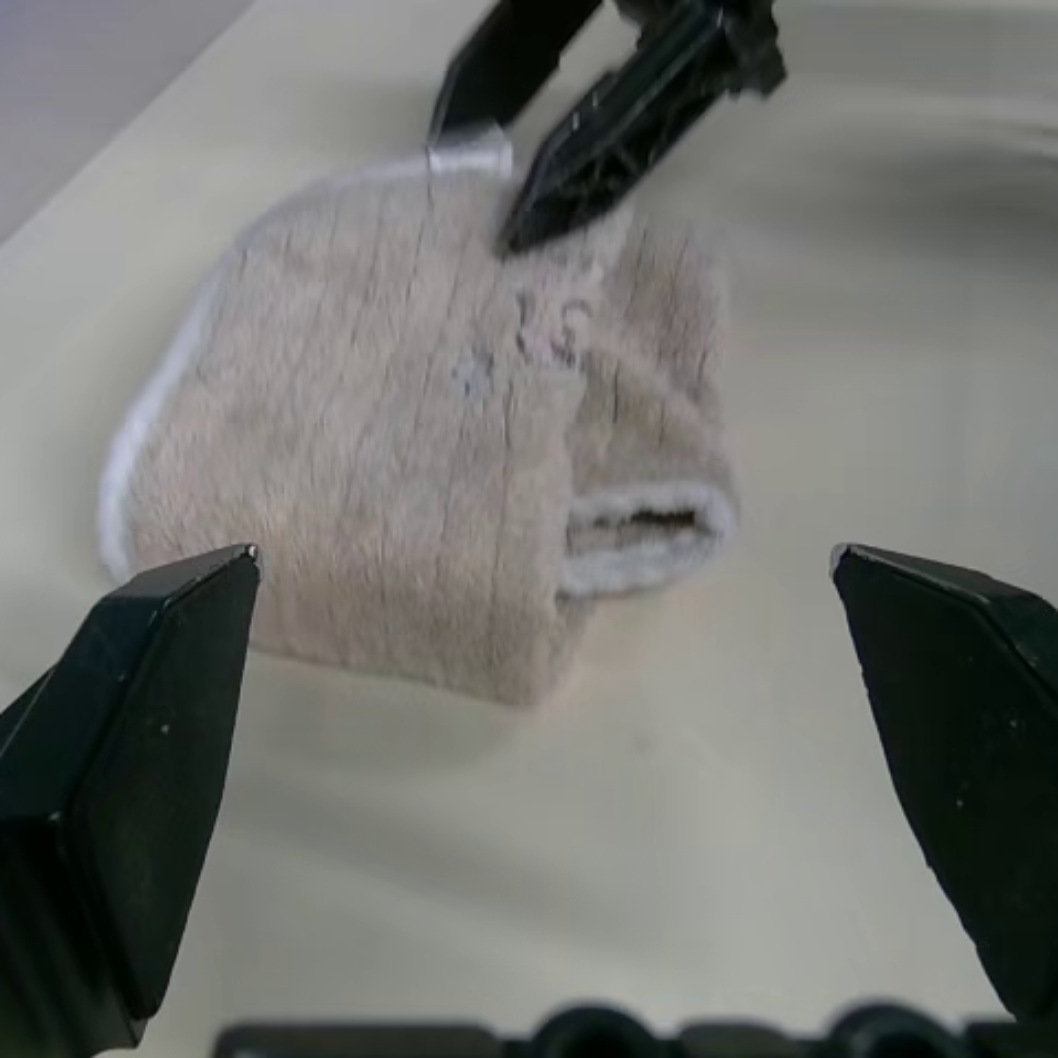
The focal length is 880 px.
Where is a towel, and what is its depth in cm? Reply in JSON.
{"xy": [461, 441], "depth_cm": 20.1}
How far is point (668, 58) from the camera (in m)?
0.205
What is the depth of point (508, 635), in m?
0.195
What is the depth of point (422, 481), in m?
0.196
